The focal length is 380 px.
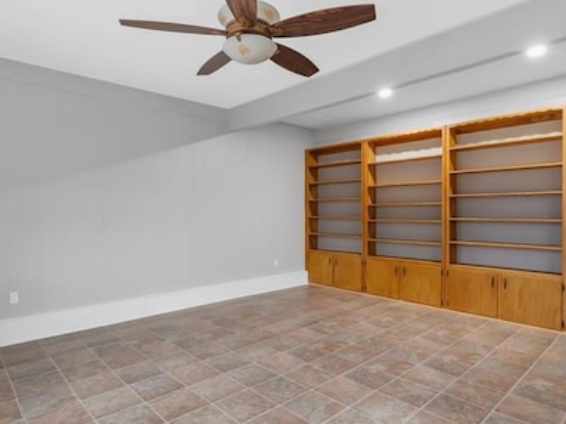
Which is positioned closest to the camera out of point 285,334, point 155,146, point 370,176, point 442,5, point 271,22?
point 271,22

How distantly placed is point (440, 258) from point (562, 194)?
1.67 meters

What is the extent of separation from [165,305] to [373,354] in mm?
2726

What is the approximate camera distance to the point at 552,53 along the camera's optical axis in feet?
12.3

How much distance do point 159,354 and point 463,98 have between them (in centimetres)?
481

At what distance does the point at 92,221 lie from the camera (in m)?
4.27

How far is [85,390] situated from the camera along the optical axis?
2.76m

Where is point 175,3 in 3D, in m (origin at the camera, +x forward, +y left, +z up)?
(2.68, 0.78, 1.50)

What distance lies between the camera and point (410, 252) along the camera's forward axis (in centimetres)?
576

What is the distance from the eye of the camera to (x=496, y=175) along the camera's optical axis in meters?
4.99

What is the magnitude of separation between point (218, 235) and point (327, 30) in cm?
378

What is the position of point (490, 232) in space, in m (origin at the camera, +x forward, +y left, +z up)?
(5.04, -2.67, -0.27)

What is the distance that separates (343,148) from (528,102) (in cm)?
264

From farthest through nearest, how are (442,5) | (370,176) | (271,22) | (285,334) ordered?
1. (370,176)
2. (285,334)
3. (442,5)
4. (271,22)

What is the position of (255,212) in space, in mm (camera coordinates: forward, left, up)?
(6109, 457, -10)

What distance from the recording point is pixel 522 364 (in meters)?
3.33

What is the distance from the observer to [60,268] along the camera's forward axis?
4.03m

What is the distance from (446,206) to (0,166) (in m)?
5.21

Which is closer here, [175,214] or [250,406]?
[250,406]

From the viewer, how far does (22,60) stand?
3.71m

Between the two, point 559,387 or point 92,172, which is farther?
point 92,172

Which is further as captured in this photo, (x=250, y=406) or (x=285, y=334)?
(x=285, y=334)

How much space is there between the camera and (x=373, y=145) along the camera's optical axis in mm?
6098
